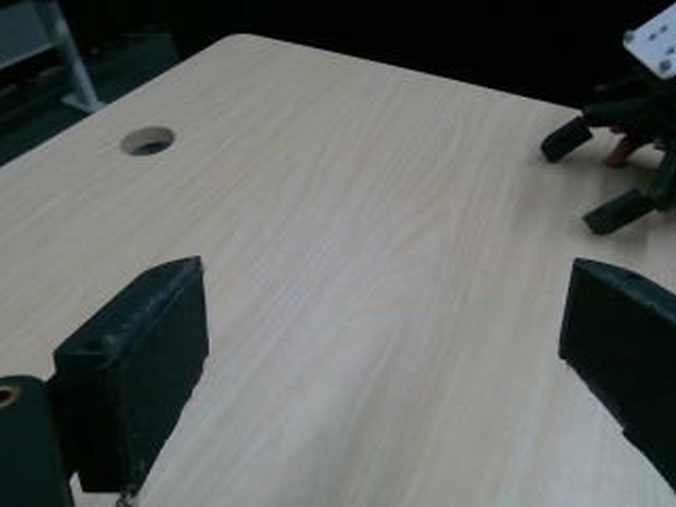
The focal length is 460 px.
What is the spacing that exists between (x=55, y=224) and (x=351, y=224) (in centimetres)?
22.7

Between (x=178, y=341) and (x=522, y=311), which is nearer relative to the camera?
(x=178, y=341)

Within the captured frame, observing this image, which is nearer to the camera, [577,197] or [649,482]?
[649,482]

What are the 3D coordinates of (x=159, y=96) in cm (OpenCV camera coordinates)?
(-18.9, -16.7, 48.7)

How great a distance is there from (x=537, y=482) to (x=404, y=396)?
7.7 cm

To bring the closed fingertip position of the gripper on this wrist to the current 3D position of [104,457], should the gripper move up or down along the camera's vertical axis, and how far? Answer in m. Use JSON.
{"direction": "down", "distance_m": 0.022}

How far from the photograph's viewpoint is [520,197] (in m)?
0.38

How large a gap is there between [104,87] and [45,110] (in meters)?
0.25

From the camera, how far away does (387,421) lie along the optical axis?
246mm

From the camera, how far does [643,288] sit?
7.9cm

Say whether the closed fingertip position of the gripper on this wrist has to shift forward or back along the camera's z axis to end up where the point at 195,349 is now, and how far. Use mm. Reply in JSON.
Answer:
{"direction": "back", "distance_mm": 23}

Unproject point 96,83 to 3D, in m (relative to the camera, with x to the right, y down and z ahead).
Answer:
(-0.994, -0.700, 1.888)

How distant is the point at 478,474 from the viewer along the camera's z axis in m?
0.23

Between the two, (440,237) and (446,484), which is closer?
(446,484)

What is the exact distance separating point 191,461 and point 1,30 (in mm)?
1810

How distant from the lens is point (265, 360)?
27.1 centimetres

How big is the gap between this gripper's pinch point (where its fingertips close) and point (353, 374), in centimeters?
16.4

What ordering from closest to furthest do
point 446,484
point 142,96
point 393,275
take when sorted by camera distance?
1. point 446,484
2. point 393,275
3. point 142,96

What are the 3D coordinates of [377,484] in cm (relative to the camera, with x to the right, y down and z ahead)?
(1.9, 11.4, 22.5)

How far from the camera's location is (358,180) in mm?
388

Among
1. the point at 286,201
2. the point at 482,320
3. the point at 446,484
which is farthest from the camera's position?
the point at 286,201

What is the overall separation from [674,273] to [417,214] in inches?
7.33

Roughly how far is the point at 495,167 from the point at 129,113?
1.184 ft

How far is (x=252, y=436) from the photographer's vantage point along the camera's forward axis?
24.1 cm

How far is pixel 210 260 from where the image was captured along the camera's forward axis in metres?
0.33

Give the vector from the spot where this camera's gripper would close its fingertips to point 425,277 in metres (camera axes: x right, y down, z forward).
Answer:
(0.049, 0.009, 0.202)

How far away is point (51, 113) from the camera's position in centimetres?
172.4
